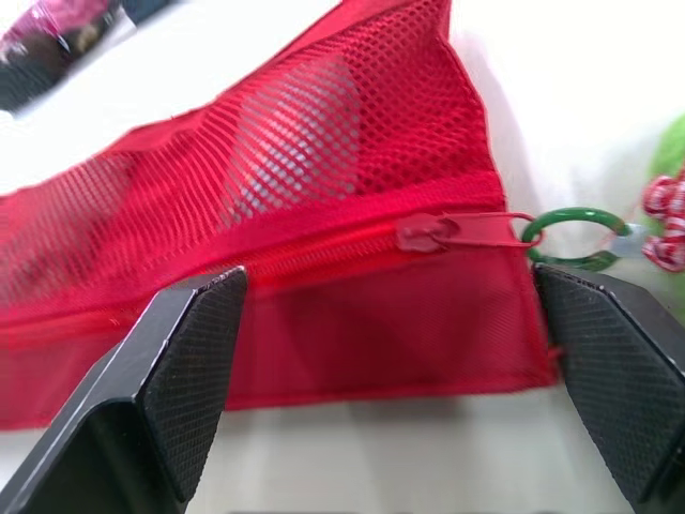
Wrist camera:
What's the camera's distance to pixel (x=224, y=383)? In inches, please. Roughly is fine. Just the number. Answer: 3
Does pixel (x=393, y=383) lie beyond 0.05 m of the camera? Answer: Yes.
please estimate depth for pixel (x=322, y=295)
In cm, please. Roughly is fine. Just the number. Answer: 11
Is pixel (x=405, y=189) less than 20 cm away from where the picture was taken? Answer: Yes.
